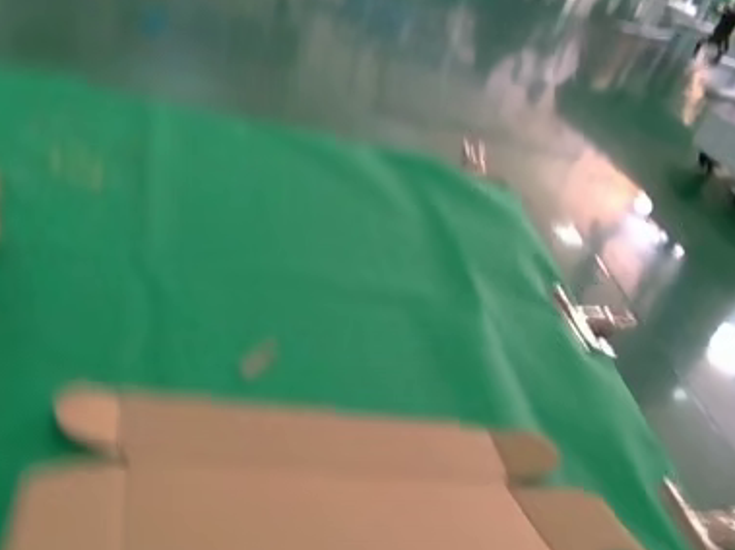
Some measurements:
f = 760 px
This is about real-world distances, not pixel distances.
Straight-line distance, the spot at pixel (150,277) to the spot at pixel (289,378): 128 mm.
Straight-line distance, the spot at pixel (728,140) to the spot at pixel (301,518): 3421 mm.
Straight-line distance, the spot at pixel (594,155) to the spot at pixel (322,179): 2908 mm.
Of the spot at pixel (489,303) and the spot at pixel (594,155), the one in front from the camera's view is the spot at pixel (489,303).
The spot at pixel (289,378) lies at roughly 498 mm from the camera.
The picture puts the spot at pixel (301,518) at a depth of 386 mm.
